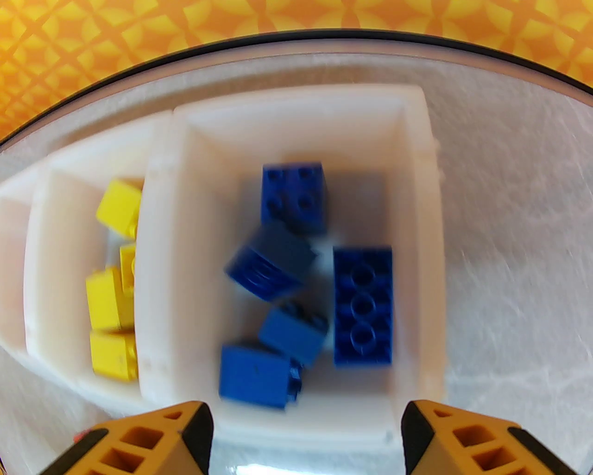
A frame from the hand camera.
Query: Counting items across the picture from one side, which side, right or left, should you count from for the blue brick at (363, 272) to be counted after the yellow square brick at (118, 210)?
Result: left
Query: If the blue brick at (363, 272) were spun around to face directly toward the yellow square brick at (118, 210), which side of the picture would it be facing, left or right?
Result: left
